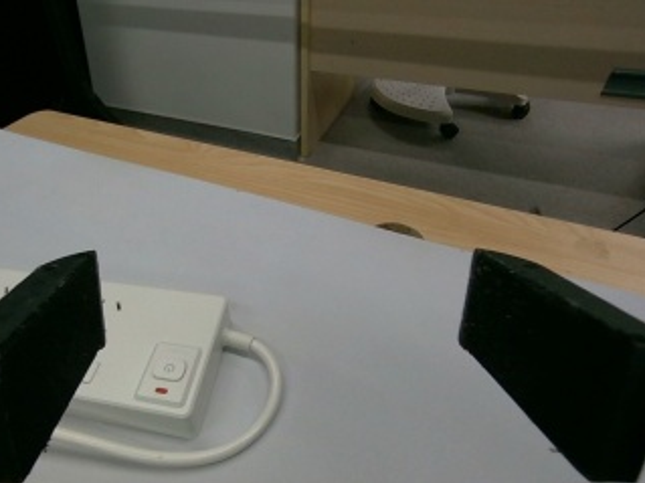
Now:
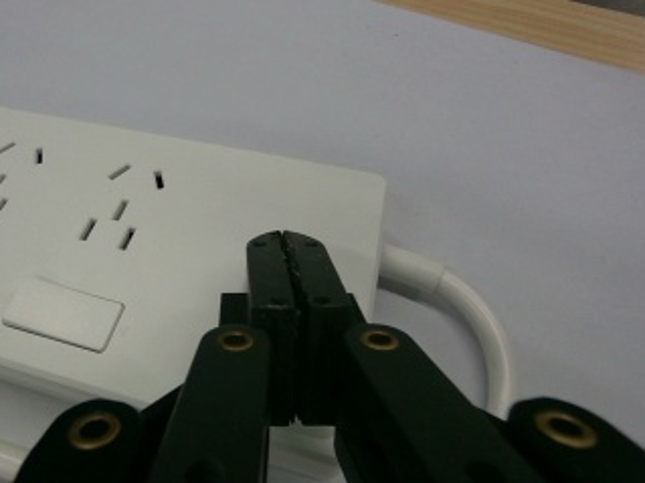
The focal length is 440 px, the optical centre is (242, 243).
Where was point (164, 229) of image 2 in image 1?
[119, 329]
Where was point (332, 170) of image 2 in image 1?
[200, 296]
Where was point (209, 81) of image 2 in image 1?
[152, 248]
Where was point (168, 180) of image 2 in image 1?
[123, 306]
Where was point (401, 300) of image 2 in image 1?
[237, 357]
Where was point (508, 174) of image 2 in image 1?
[303, 290]
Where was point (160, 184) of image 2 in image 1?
[119, 308]
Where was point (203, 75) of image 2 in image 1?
[149, 244]
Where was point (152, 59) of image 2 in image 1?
[121, 236]
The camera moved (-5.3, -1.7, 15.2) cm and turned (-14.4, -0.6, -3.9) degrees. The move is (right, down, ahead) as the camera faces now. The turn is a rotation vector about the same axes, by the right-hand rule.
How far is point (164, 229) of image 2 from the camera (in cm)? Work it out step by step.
In image 1: (119, 329)
Lens distortion: small
Corrected for the turn = (119, 329) rotated by (14.4, 0.6, 3.9) degrees = (124, 209)
Disparity in x = 124 − 164 = -40 px
Pixels from centre = 124 − 242 = -118 px
Depth = (focal length × move right − pixels from centre × move ahead) ÷ disparity = (440 × (-5.3) − (-118) × 15.2) ÷ (-40) = (-2332 − (-1793.6)) ÷ (-40) = -538.4 ÷ (-40) = 13.5 cm
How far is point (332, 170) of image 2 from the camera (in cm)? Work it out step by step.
In image 1: (200, 296)
Lens distortion: small
Corrected for the turn = (200, 296) rotated by (14.4, 0.6, 3.9) degrees = (205, 182)
Disparity in x = 205 − 332 = -127 px
Pixels from centre = 205 − 242 = -37 px
Depth = (focal length × move right − pixels from centre × move ahead) ÷ disparity = (440 × (-5.3) − (-37) × 15.2) ÷ (-127) = (-2332 − (-562.4)) ÷ (-127) = -1769.6 ÷ (-127) = 13.9 cm
